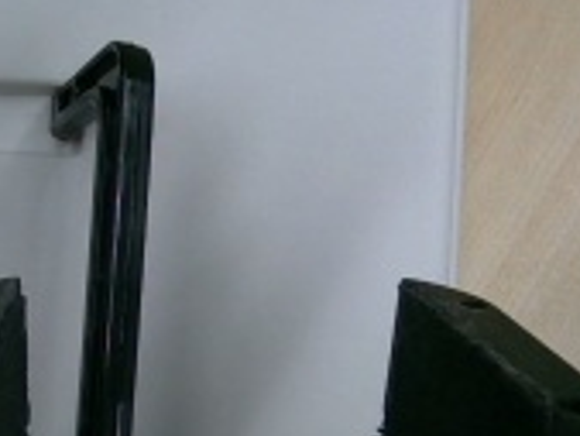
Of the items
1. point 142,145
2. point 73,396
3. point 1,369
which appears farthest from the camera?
point 73,396

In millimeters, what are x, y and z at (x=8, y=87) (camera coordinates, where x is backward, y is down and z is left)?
(-166, -30, 65)

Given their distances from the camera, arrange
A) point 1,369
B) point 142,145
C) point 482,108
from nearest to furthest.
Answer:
point 1,369 → point 142,145 → point 482,108

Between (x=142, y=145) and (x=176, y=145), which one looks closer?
(x=142, y=145)

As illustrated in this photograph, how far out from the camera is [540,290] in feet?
0.652

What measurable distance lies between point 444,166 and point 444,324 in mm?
88

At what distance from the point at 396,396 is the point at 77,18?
113 millimetres

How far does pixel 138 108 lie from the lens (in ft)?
0.419

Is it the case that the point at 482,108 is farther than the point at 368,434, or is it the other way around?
the point at 482,108

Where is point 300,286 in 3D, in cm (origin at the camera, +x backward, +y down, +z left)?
(-16.9, 1.5, -0.2)

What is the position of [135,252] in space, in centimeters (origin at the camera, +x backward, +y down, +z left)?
(-12.4, 0.6, 2.6)

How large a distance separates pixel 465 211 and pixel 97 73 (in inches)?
3.99

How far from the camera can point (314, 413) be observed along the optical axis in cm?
16.7

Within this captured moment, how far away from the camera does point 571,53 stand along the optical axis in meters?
0.208

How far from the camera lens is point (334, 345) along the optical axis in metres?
0.169

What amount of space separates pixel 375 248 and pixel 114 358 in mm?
72

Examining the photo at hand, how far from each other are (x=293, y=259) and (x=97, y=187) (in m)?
0.056

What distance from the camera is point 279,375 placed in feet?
0.546

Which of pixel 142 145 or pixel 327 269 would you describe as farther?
pixel 327 269

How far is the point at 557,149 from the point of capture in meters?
0.204

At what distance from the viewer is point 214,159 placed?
0.557 ft

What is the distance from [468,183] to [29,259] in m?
0.110

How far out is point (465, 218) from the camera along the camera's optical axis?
0.199 metres
